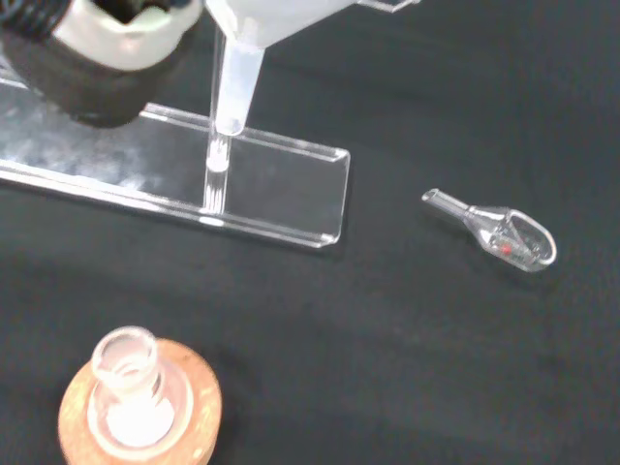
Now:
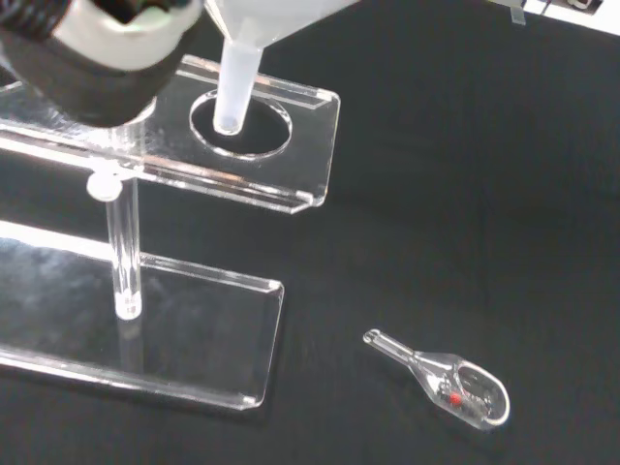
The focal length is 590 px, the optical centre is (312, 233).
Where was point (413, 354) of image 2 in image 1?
[468, 208]
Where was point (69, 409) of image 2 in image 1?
[173, 236]
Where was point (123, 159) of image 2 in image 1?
out of view
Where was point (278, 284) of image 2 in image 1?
[344, 152]
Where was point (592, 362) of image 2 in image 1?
out of view
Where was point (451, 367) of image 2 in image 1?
[504, 216]
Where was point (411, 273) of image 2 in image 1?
[462, 152]
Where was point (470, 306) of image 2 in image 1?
[517, 180]
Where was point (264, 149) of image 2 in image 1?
out of view
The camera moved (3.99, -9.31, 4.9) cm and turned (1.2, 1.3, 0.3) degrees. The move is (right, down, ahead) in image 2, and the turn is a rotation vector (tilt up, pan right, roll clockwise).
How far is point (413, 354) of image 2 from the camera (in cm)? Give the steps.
Match in image 1: (468, 208)
Lens distortion: small
Without the rotation = (468, 208) rotated by (-1.2, -1.3, -0.3) degrees = (454, 220)
Parallax in y = 220 - 354 = -134 px
Pixels from centre = 220 - 233 = -13 px
Depth = (focal length * move down - pixels from centre * move ahead) / parallax = (590 * (-9.31) - (-13) * 4.9) / (-134) = (-5492.9 - (-63.7)) / (-134) = -5429.2 / (-134) = 40.5 cm
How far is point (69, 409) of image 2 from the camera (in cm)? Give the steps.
Match in image 1: (173, 236)
Lens distortion: small
Without the rotation = (173, 236) rotated by (-1.2, -1.3, -0.3) degrees = (159, 249)
Parallax in y = 249 - 409 = -160 px
Pixels from centre = 249 - 233 = 16 px
Depth = (focal length * move down - pixels from centre * move ahead) / parallax = (590 * (-9.31) - 16 * 4.9) / (-160) = (-5492.9 - 78.4) / (-160) = -5571.3 / (-160) = 34.8 cm
